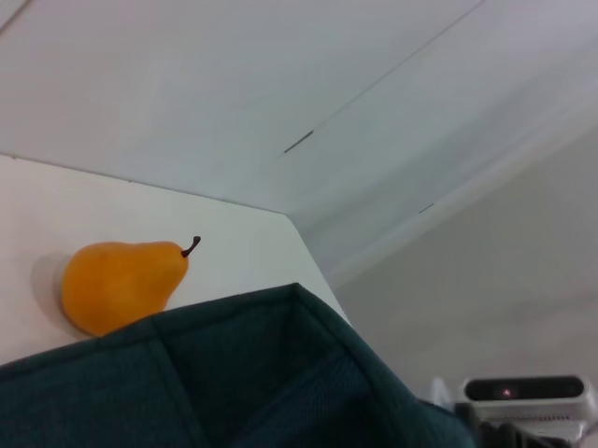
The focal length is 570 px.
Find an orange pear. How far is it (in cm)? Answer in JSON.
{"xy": [120, 283], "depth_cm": 37.3}
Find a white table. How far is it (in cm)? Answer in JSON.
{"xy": [234, 243], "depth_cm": 66.6}
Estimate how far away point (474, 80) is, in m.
0.745
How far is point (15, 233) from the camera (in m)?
0.396
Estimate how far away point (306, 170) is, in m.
0.748
